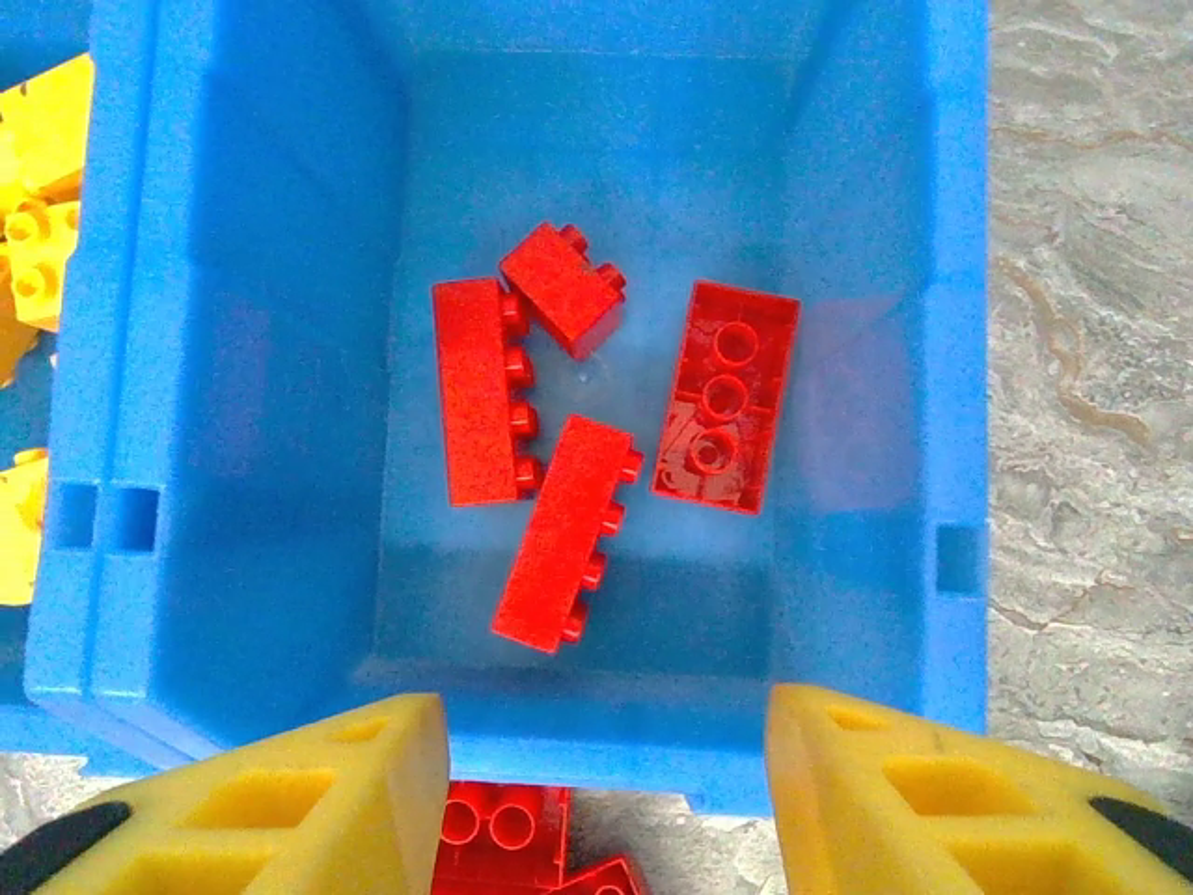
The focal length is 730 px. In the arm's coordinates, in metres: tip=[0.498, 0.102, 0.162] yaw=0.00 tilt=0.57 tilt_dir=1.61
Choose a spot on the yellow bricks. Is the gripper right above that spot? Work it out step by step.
Yellow bricks: pixel (38, 131)
Where the gripper would land: (616, 617)
Gap right in the image ≈ -0.168 m
Gap up in the image ≈ 0.146 m
Image right, in the arm's axes = (cos(yaw), sin(yaw)) = (cos(0.00), sin(0.00)) = (1.000, 0.000)
Image up, in the arm's axes = (-sin(yaw), cos(yaw)) = (0.000, 1.000)
Move = gap right × image right + gap up × image up = -0.168 × (1.000, 0.000) + 0.146 × (0.000, 1.000) = (-0.168, 0.146) m
Goal = tip + move = (0.498, 0.102) + (-0.168, 0.146) = (0.330, 0.248) m
Length of the move = √((-0.168)² + 0.146²) = 0.223 m
Lined up (within 0.02 m)? 0.223 ≥ 0.02, so no
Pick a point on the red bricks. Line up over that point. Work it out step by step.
Red bricks: pixel (494, 830)
Where the gripper would land: (616, 617)
Gap right in the image ≈ -0.036 m
Gap up in the image ≈ -0.059 m
Image right, in the arm's axes = (cos(yaw), sin(yaw)) = (cos(0.00), sin(0.00)) = (1.000, 0.000)
Image up, in the arm's axes = (-sin(yaw), cos(yaw)) = (0.000, 1.000)
Move = gap right × image right + gap up × image up = -0.036 × (1.000, 0.000) + (-0.059) × (0.000, 1.000) = (-0.036, -0.059) m
Goal = tip + move = (0.498, 0.102) + (-0.036, -0.059) = (0.462, 0.043) m
Length of the move = √((-0.036)² + (-0.059)²) = 0.069 m
Lined up before moving (within 0.02 m)? 0.069 ≥ 0.02, so no
